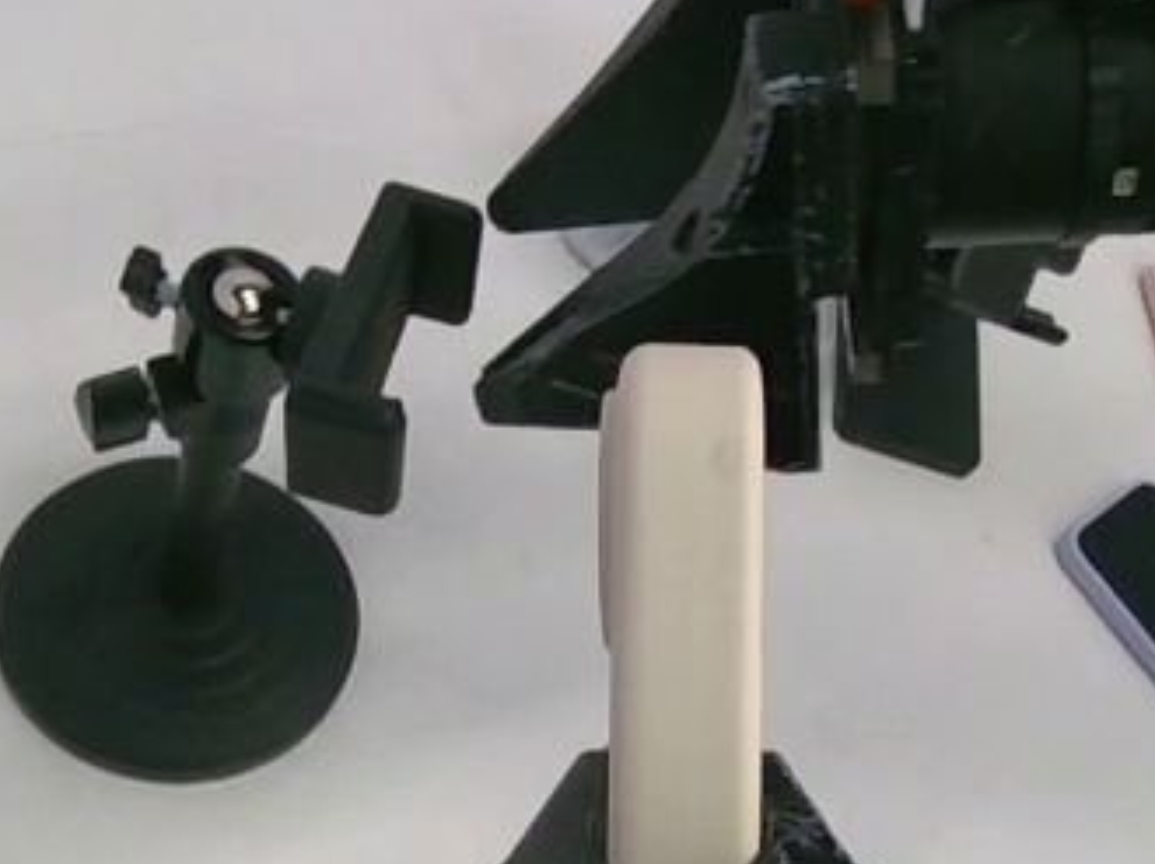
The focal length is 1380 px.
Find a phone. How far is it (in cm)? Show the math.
Location: (691, 547)
Endpoints: (610, 773), (757, 773)
Size in pixels = 757 - 610 = 147 px
True size: about 1.2 cm
Depth = focal length * true size / size in pixels = 1380 * 1.2 / 147 = 11.3 cm
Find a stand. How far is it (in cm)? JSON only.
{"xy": [204, 582], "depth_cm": 42.5}
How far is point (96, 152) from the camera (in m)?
0.51
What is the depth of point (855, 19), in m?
0.23
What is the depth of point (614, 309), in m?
0.28
